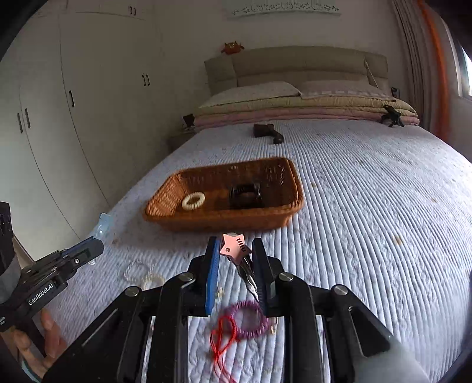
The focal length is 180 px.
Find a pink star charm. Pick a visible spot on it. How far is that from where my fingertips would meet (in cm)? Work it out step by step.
Where the fingertips would meet: pixel (236, 246), depth: about 12.9 cm
Pink star charm: pixel (235, 247), depth: about 12.3 cm
Ahead = object depth - fingertip depth = 12.3 - 12.9 = -0.6 cm
Right of the fingertips: about -0.1 cm
Down from the fingertips: about 0.0 cm
Distance = sqrt(ahead^2 + right^2 + down^2) = sqrt((-0.6)^2 + (-0.1)^2 + 0.0^2) = 0.6 cm
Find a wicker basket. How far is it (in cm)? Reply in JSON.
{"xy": [276, 174], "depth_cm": 39.9}
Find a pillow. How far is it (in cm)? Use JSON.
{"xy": [274, 89], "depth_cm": 106.6}
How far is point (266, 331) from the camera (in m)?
0.166
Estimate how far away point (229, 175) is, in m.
0.419
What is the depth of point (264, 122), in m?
1.027
